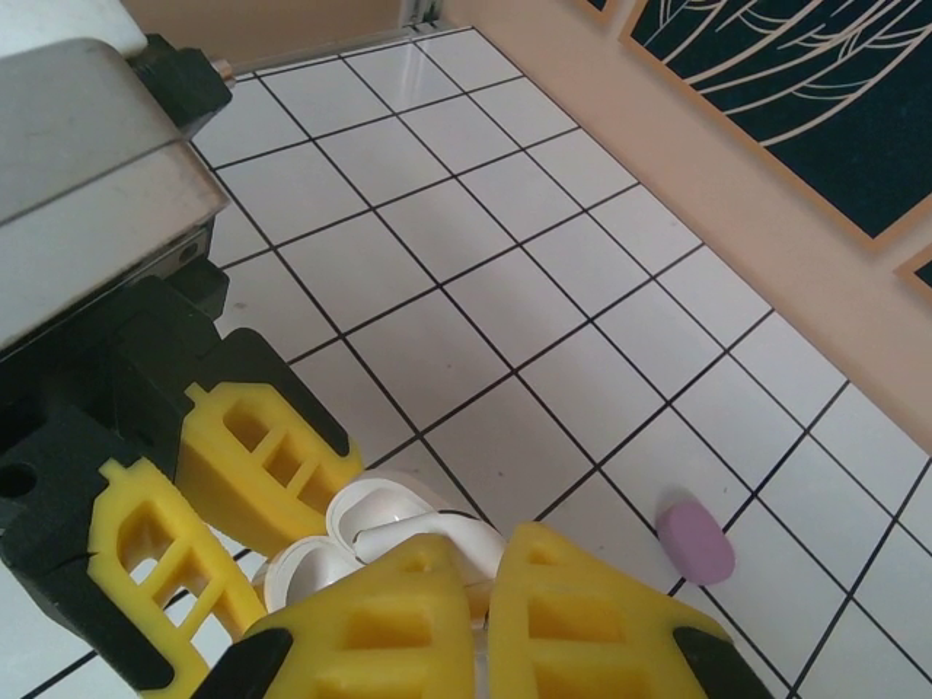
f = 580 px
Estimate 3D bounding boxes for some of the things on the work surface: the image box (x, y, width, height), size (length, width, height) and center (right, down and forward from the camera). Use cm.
purple sponge: [657, 501, 78, 84]; [5.7, 4.0, 2.4]; [16.3, 14.3, 41.7] cm

